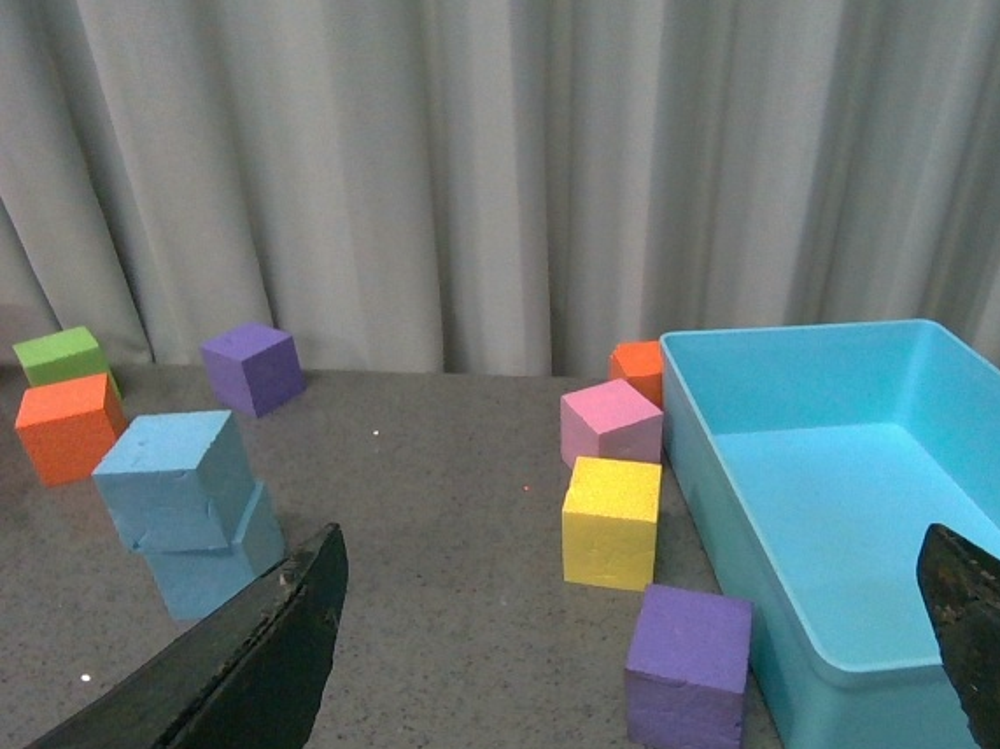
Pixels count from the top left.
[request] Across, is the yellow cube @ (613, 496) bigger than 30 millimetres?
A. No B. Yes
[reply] B.
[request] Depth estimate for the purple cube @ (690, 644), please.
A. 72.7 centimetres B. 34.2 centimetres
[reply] B.
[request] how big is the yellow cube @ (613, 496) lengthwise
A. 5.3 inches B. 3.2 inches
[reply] B.
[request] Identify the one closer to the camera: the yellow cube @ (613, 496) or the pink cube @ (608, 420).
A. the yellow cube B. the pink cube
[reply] A.
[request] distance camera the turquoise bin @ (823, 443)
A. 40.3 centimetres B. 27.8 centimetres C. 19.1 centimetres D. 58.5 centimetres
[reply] D.
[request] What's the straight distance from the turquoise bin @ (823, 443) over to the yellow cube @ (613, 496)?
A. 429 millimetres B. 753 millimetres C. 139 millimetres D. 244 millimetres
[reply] D.
